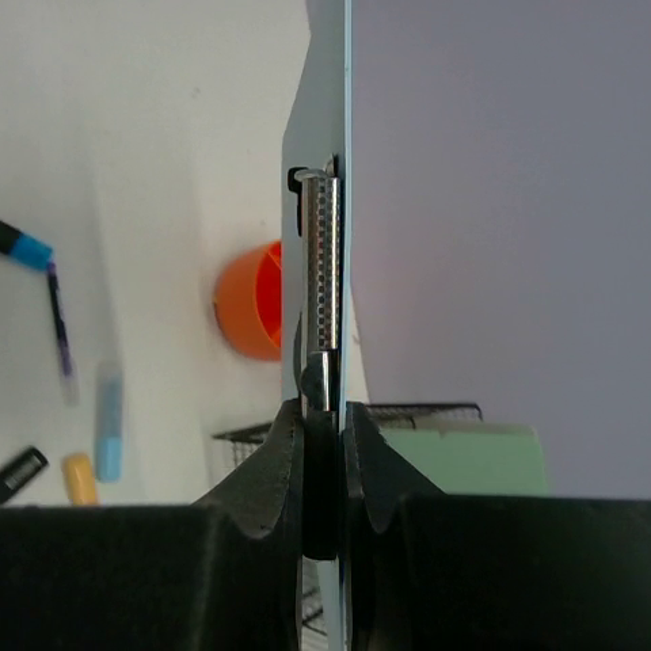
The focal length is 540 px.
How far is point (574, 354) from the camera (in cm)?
63.6
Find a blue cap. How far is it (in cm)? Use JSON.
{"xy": [34, 254], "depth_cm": 50.2}
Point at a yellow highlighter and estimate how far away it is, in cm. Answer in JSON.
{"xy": [76, 464], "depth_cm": 51.2}
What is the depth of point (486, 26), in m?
0.65
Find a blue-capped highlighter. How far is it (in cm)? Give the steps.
Position in the image: (110, 379)
Edges: (107, 482), (111, 364)
Span in pixels = √((111 − 107)² + (482 − 364)²) = 118 px
Real span ≈ 12.0 cm
Depth = focal length × real span / span in pixels = 540 × 12.0 / 118 = 54.9 cm
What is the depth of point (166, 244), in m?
0.62
